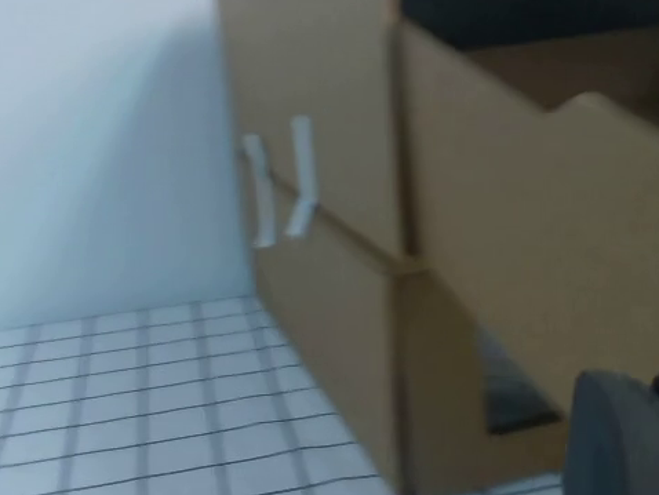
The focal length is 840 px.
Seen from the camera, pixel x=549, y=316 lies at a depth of 11.4 in.
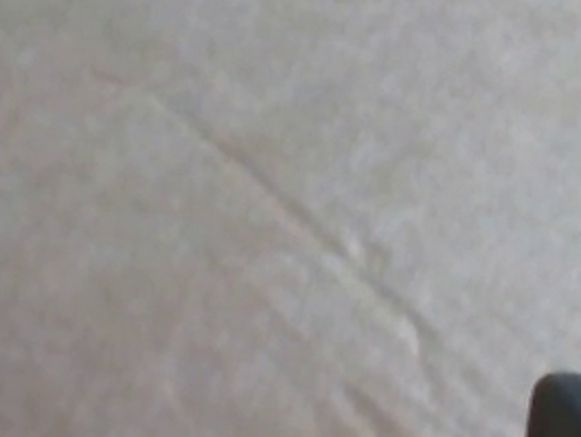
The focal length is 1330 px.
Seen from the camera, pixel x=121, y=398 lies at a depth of 5.1 in.
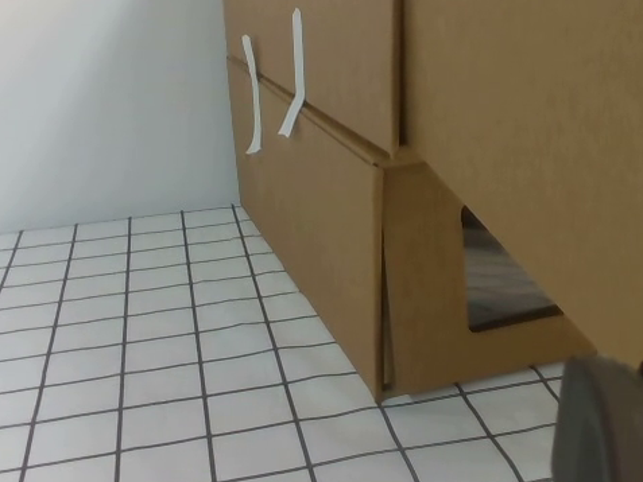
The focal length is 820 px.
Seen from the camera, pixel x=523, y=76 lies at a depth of 10.7 in.
